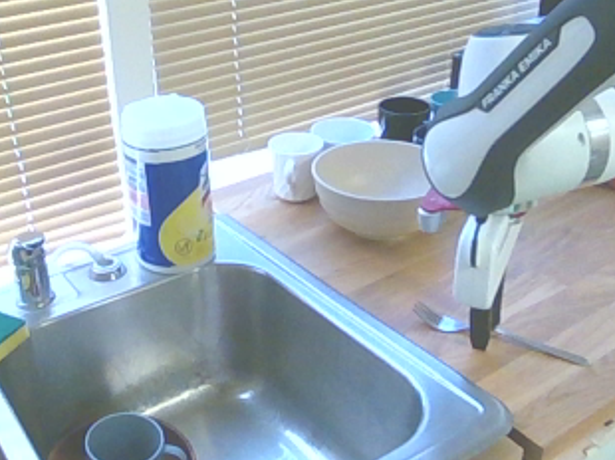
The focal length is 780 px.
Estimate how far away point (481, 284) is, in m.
0.73
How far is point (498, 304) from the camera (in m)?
0.88
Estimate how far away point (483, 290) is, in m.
0.73
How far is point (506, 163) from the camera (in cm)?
59.6
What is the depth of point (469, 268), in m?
0.73
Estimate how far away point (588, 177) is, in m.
0.65
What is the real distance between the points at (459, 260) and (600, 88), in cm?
26.1
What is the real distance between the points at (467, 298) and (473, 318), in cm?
7.9
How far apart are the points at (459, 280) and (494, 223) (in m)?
0.07
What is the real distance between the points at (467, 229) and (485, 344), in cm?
15.9
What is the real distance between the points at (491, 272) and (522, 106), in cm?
22.4
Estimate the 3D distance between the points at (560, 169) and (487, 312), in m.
0.23
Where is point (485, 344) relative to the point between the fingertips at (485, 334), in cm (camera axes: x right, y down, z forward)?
-1.5, 0.0, -4.4
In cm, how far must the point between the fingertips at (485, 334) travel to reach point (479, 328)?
6.0
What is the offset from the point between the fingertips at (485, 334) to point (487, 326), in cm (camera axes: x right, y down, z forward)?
-1.9, -2.2, -5.9
